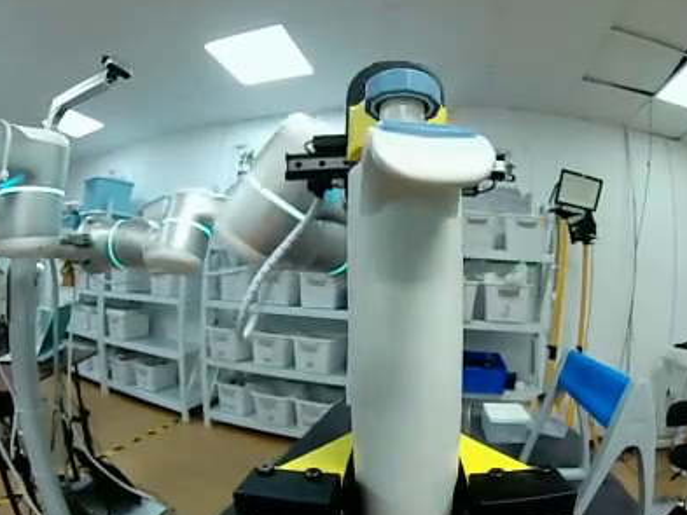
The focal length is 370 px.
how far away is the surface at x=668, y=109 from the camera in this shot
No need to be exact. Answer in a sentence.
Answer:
I'd estimate 1.8 metres.
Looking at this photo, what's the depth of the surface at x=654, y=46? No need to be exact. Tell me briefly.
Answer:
Looks like 1.3 metres.
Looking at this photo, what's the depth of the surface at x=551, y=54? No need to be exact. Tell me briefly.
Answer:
Approximately 1.8 metres.
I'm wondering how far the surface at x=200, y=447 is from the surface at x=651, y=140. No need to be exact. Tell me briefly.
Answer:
About 4.2 metres.
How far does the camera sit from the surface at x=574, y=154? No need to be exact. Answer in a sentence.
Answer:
The depth is 2.4 metres.
